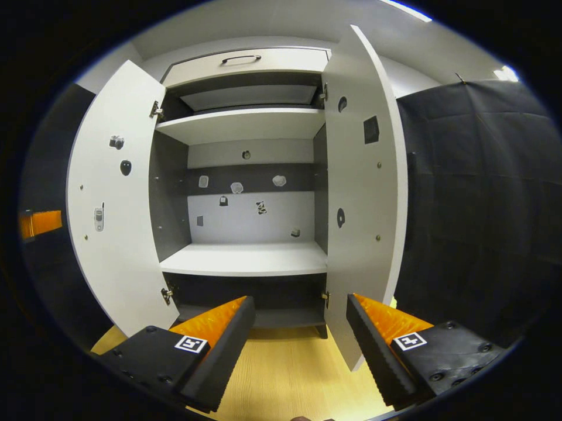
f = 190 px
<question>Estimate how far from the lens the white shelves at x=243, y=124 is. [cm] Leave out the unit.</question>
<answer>51.8</answer>
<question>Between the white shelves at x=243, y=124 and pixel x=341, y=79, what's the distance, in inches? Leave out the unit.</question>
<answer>13.3</answer>
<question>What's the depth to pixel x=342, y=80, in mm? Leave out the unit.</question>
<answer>269</answer>
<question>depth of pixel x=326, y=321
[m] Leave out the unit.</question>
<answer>0.418</answer>
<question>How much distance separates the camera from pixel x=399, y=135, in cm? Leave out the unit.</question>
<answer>15.2</answer>
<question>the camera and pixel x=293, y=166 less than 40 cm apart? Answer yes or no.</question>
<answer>No.</answer>
